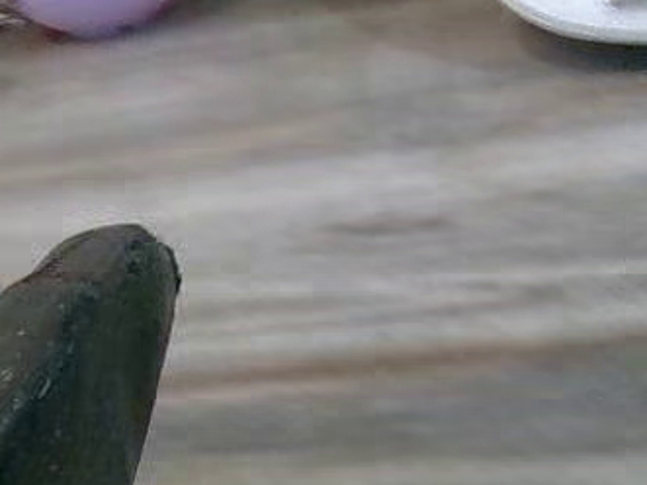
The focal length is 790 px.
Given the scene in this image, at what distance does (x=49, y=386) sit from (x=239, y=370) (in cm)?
15.6

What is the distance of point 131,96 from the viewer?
41.4cm

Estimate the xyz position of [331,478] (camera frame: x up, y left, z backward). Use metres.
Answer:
(-0.055, -0.002, -0.184)

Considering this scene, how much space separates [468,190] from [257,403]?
0.119 m

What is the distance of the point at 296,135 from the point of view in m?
0.345

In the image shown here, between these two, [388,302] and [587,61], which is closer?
[388,302]

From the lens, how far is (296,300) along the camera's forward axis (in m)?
0.245

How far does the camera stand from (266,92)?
39.2 cm

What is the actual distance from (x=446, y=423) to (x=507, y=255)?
7.3 cm

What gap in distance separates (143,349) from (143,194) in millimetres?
239

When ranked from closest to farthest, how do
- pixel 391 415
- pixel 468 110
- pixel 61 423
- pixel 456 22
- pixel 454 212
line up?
pixel 61 423
pixel 391 415
pixel 454 212
pixel 468 110
pixel 456 22

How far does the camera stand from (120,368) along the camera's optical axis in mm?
81

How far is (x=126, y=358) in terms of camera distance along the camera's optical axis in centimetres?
8.3

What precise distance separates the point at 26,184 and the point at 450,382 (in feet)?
0.720

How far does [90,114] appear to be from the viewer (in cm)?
40.1

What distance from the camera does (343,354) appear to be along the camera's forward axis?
8.65 inches

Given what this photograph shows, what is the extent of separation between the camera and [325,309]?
0.238 meters

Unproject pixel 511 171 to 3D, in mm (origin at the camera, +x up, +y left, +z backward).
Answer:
(27, -69, -291)

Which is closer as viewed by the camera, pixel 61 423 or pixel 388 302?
pixel 61 423

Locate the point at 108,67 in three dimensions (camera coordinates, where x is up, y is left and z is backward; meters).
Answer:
(0.100, 0.122, -0.459)

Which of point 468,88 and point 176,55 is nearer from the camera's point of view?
point 468,88

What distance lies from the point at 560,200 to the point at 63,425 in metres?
0.227

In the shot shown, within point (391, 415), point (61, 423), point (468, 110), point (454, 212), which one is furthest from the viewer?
point (468, 110)
